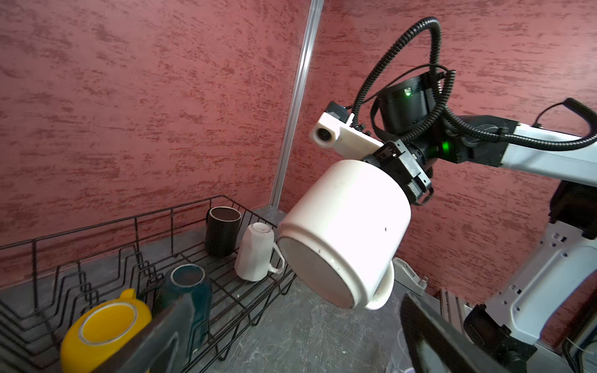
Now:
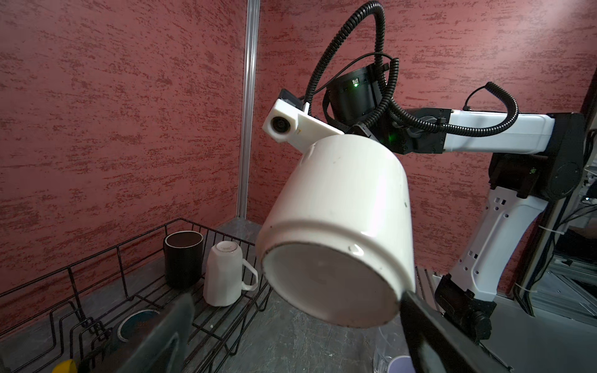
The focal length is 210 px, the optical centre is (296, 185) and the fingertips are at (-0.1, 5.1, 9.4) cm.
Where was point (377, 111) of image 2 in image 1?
[431, 121]
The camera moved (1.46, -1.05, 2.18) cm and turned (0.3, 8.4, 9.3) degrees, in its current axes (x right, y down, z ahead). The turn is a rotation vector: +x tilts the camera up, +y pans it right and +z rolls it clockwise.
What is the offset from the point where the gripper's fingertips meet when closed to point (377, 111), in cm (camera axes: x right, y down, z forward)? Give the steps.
Same point in image 1: (431, 121)
Lens distortion: small
With the camera's turn undone = (431, 121) rotated by (-0.3, -8.4, -9.3) degrees = (380, 110)
Shift in x = 380 - 377 = 3 px, too small to triangulate
Depth ≈ 25.4 cm
Right of the camera ≈ 9.8 cm
Down from the camera ≈ -8.3 cm
From the fingertips = (right, down, depth) - fingertips = (9.8, -8.3, 25.4) - (-0.1, 5.1, 9.4) = (9.9, -13.4, 16.0) cm
Between the fingers? no
